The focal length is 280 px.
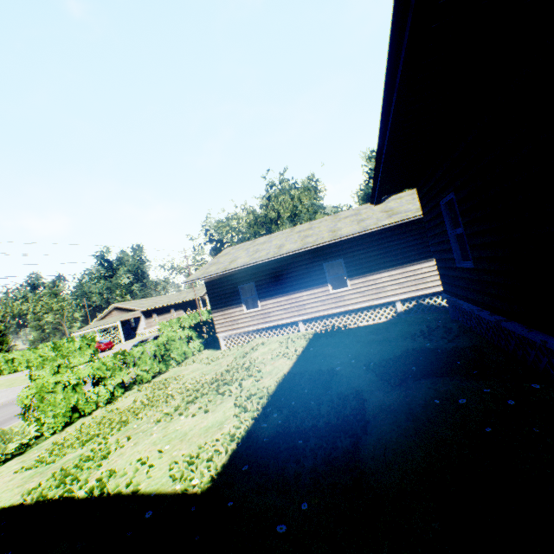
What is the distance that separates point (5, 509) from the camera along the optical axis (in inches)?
199

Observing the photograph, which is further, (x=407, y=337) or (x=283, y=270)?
(x=283, y=270)

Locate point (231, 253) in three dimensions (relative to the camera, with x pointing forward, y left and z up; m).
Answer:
(18.94, 3.11, 1.63)

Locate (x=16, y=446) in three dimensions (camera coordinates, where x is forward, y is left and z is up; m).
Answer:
(8.42, 7.91, -5.15)

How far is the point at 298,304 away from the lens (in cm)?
1491

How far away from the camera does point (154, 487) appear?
388 centimetres

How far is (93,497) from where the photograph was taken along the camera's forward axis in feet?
13.1

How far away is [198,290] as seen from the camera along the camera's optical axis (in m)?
58.5

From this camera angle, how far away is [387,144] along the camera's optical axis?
14.6 feet

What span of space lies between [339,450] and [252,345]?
28.3ft

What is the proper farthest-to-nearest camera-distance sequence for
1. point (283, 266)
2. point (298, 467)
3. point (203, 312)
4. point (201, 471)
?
point (203, 312), point (283, 266), point (201, 471), point (298, 467)

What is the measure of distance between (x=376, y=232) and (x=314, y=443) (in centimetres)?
1150

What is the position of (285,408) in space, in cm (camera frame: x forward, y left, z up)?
(529, -16, -251)

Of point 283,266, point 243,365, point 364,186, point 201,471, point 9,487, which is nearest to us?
point 201,471

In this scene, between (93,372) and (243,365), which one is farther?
(93,372)

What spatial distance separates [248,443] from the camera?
4.38 meters

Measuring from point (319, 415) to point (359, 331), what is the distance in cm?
564

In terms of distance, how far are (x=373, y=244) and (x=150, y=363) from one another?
12.5 metres

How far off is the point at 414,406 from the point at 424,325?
193 inches

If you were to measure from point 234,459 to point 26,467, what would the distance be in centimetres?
670

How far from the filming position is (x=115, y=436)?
703cm

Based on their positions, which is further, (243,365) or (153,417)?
(243,365)

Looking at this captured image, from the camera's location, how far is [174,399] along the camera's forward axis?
28.6 ft
